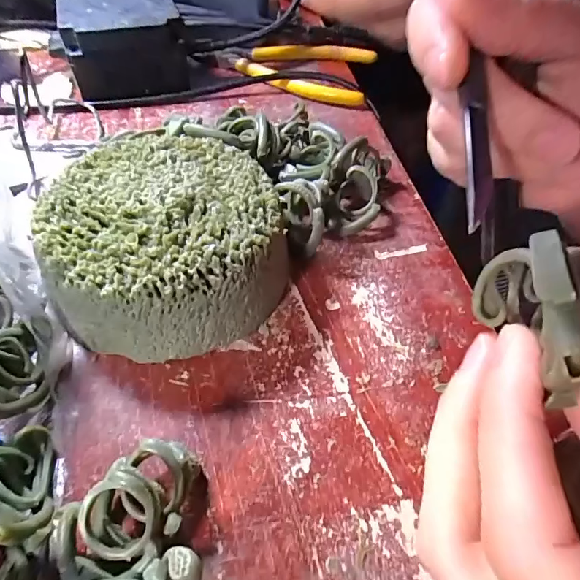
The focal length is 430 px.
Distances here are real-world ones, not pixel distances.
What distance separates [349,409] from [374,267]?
79 millimetres

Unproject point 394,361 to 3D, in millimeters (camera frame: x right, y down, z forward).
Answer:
(45, 31, 185)

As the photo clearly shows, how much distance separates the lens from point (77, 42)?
10.84 inches

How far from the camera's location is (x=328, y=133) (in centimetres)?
24.5

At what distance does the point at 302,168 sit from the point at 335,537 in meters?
0.177

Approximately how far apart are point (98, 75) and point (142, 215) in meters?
0.182

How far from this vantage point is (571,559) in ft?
0.228

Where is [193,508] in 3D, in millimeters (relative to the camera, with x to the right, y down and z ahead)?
(-33, 74, 146)

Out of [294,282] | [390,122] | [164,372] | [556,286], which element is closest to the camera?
[556,286]

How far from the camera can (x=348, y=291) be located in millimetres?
209

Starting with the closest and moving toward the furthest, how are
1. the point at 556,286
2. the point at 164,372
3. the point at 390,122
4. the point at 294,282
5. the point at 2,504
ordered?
the point at 556,286
the point at 2,504
the point at 164,372
the point at 294,282
the point at 390,122

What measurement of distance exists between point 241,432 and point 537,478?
4.28 inches

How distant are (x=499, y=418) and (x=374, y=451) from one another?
83 millimetres

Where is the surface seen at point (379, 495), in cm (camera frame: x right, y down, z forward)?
(3.1, 7.2, 15.0)

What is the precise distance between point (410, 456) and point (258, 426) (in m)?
0.057

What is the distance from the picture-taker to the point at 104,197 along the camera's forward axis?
6.99 inches

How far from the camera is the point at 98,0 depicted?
0.305 metres

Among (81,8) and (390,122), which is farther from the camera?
(390,122)

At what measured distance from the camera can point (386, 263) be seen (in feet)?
0.727

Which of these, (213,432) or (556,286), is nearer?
(556,286)

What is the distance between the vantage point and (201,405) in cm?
17.0

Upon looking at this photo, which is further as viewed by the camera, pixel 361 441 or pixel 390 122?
pixel 390 122

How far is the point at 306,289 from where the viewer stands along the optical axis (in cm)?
20.8
